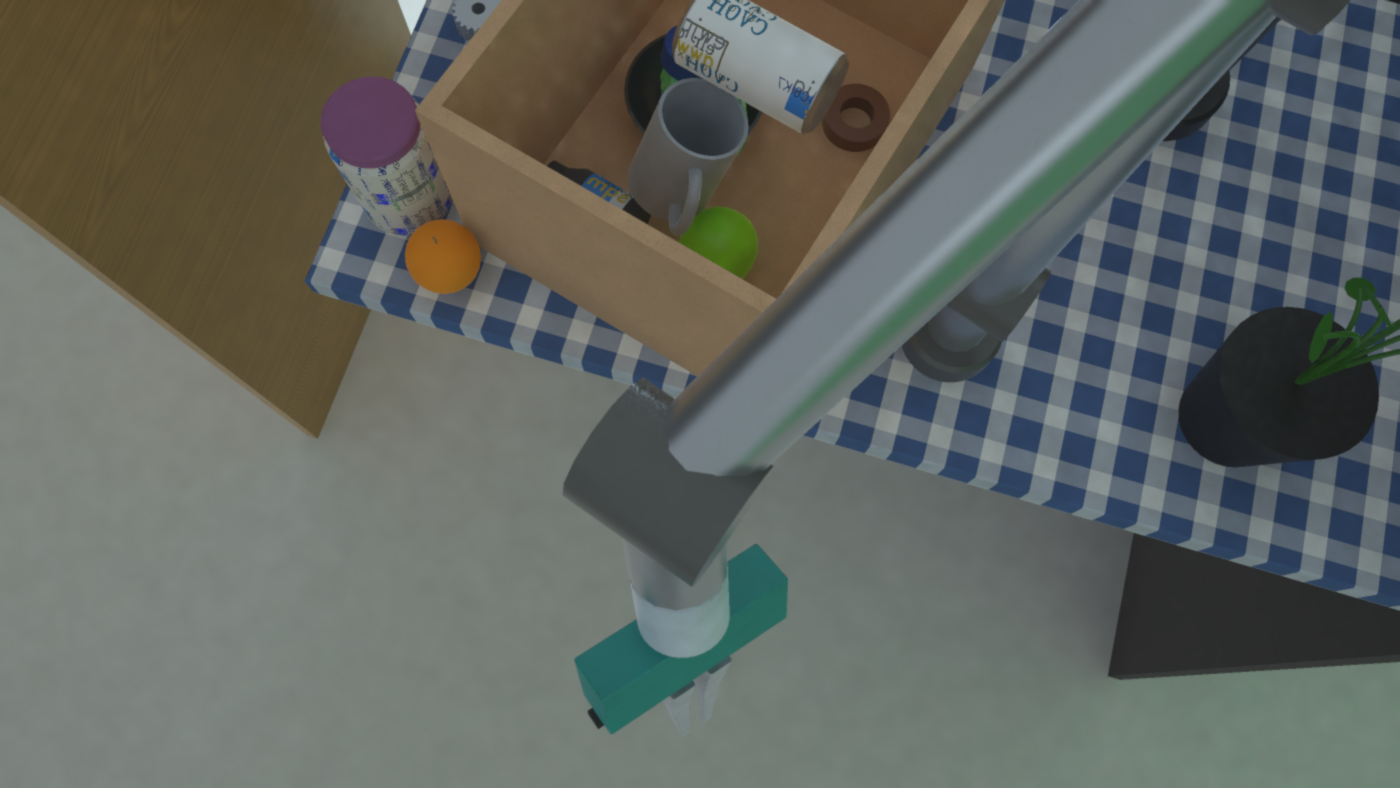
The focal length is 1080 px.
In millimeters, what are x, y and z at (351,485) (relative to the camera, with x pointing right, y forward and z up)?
(-571, 1762, -150)

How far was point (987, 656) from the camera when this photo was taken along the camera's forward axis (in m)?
1.711

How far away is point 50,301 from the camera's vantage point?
183.7 cm

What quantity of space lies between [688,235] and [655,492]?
492 millimetres

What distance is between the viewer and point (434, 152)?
2.644ft

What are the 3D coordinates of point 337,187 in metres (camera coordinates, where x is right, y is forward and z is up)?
(-0.534, 1.584, 0.304)

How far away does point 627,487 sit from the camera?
44.4 cm

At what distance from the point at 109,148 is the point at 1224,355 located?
1036mm

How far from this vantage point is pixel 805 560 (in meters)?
1.747

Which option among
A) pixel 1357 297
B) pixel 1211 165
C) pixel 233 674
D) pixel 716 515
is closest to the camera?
pixel 716 515

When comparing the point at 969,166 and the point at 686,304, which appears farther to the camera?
the point at 686,304

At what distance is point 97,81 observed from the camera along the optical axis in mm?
1016

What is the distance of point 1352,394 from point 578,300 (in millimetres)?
622

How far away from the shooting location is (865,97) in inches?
38.95

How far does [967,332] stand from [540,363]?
1.082 meters

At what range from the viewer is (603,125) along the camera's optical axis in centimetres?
99.6

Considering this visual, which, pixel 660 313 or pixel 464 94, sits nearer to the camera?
pixel 464 94
